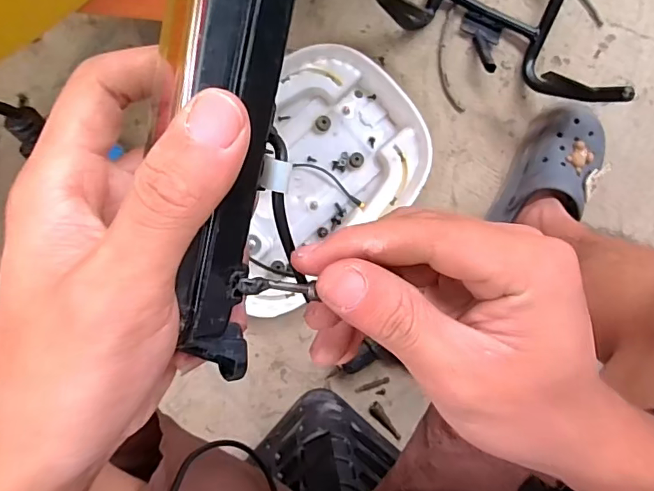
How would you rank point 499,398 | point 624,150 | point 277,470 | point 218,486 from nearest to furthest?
point 499,398, point 218,486, point 277,470, point 624,150

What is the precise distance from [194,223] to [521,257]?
0.329 ft

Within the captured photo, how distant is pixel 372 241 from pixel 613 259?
0.365 metres

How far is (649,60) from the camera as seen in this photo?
698 mm

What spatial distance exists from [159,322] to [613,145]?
761 mm

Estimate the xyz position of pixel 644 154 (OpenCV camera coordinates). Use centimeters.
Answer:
(48.3, -13.9, 70.3)

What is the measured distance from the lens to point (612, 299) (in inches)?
14.86

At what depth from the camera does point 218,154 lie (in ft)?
0.408

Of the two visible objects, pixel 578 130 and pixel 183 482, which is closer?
pixel 183 482

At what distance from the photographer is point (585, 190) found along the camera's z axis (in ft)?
2.077

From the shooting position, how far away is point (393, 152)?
649mm

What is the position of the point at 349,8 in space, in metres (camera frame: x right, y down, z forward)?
(0.032, -0.338, 0.666)

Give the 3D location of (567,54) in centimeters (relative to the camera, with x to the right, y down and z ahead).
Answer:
(35.9, -28.5, 68.5)

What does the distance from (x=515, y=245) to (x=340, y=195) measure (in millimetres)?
515

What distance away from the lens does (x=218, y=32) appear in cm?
13.0

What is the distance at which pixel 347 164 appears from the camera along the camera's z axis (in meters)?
0.661

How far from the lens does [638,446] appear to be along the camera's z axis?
179 mm

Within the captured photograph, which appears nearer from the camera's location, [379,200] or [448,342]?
[448,342]

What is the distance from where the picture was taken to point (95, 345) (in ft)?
0.406

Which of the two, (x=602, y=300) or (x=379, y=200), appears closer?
(x=602, y=300)

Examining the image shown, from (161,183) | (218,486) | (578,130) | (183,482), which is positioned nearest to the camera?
(161,183)

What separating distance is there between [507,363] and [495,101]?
617 millimetres

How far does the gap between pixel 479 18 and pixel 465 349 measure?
65.3 centimetres
